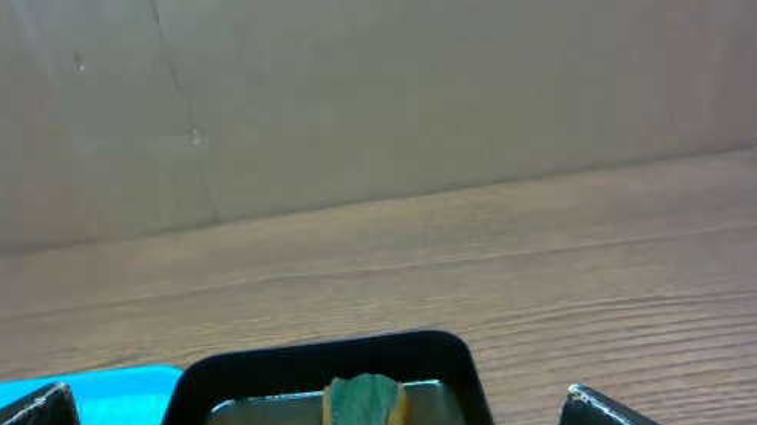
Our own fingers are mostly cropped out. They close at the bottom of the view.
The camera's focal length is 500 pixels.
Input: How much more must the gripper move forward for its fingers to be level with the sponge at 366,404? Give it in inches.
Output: 6.0
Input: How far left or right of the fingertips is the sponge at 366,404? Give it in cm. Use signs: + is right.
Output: +2.9
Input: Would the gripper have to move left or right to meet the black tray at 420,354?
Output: right
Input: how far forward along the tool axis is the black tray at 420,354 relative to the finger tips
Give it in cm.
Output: 19.2
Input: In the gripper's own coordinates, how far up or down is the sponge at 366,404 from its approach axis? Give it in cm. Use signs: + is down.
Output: +14.5
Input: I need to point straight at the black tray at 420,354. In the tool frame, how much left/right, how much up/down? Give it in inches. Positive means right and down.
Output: [+2.7, +5.5]
